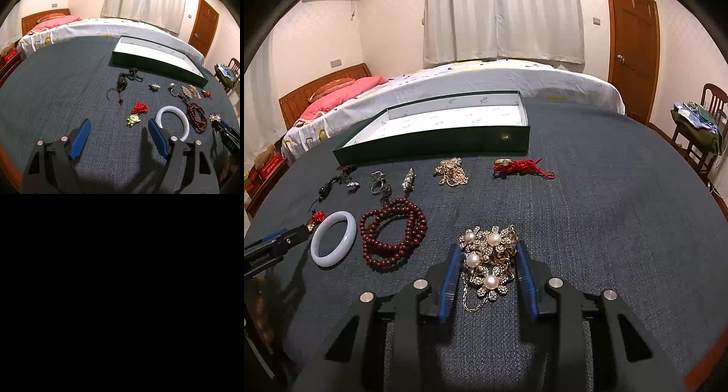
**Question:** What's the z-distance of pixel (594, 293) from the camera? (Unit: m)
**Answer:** 0.098 m.

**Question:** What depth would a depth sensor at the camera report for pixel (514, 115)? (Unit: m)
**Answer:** 0.313 m.

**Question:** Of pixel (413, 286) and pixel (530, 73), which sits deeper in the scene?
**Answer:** Pixel (530, 73).

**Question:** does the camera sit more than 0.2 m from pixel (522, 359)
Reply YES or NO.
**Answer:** NO.

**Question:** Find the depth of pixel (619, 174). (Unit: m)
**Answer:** 0.181 m.

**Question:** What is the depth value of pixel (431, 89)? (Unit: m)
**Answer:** 0.538 m.

